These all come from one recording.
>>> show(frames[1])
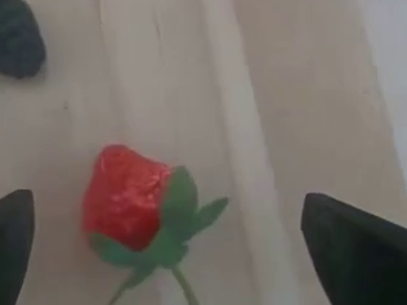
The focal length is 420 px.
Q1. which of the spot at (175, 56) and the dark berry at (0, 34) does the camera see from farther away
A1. That's the spot at (175, 56).

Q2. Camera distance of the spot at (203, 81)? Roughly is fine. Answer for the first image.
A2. It's about 0.15 m away.

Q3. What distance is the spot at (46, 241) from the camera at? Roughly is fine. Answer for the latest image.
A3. 0.13 m or so.

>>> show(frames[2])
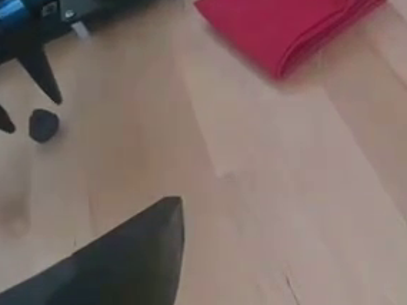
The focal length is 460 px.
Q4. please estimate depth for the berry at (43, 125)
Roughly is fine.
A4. The berry at (43, 125) sits about 0.40 m away.

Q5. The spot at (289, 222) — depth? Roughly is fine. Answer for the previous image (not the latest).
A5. It's roughly 0.15 m from the lens.

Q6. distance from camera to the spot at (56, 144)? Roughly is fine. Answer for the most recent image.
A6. I'd estimate 0.40 m.

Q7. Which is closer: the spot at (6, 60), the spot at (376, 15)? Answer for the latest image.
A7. The spot at (376, 15) is closest.

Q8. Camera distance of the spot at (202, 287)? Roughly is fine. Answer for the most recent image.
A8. Close to 0.28 m.

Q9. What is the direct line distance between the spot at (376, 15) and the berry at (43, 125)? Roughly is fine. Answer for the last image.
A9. approx 0.28 m

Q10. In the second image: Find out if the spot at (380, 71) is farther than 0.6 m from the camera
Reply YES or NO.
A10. NO

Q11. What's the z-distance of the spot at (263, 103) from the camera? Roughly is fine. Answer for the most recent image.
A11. Depth: 0.34 m.

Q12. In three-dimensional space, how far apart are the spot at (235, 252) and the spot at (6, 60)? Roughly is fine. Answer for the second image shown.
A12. Approximately 0.35 m.

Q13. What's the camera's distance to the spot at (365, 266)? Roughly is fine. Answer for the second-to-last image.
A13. It's about 0.09 m away.

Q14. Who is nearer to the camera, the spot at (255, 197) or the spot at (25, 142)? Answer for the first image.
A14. The spot at (25, 142) is closer to the camera.

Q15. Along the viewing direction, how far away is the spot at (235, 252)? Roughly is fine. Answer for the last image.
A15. That's 0.28 m.

